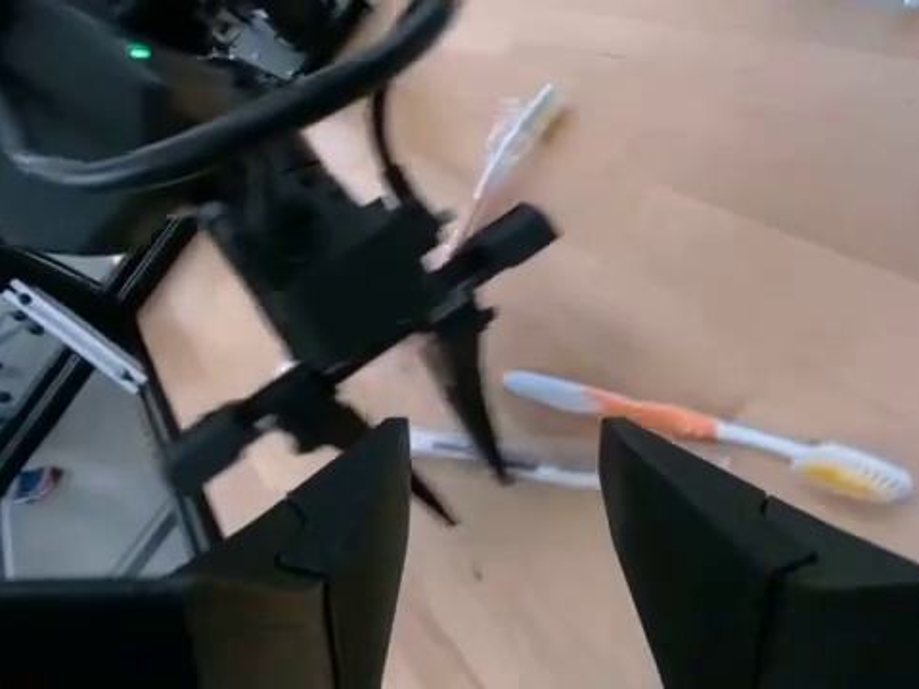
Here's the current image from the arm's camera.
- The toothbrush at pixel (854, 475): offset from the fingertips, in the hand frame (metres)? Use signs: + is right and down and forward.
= 0.129, 0.065, 0.090
